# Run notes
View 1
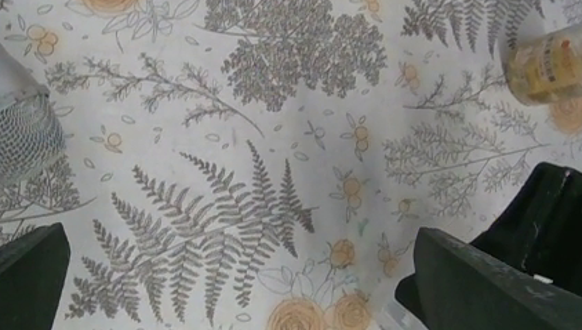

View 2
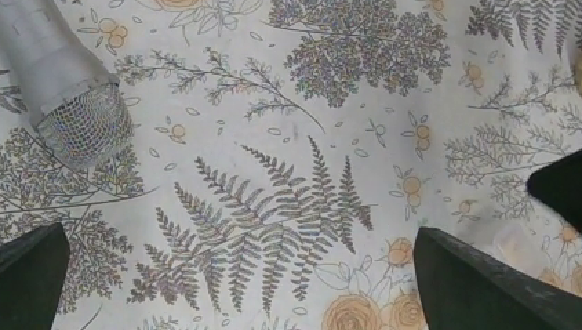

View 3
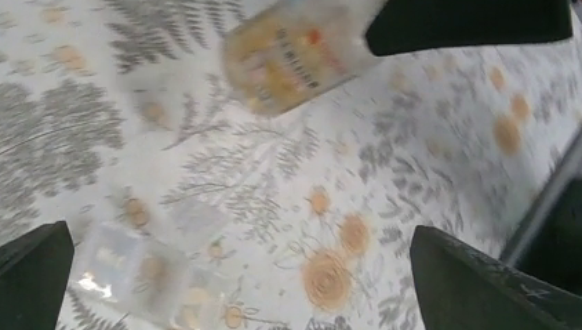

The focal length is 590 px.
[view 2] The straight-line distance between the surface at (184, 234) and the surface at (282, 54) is 0.125 m.
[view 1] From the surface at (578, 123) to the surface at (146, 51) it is 0.351 m.
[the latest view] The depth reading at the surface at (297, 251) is 0.399 m.
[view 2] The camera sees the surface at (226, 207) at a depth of 0.347 m.
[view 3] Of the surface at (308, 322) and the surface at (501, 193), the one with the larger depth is the surface at (501, 193).
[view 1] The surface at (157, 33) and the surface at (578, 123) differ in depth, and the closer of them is the surface at (157, 33).
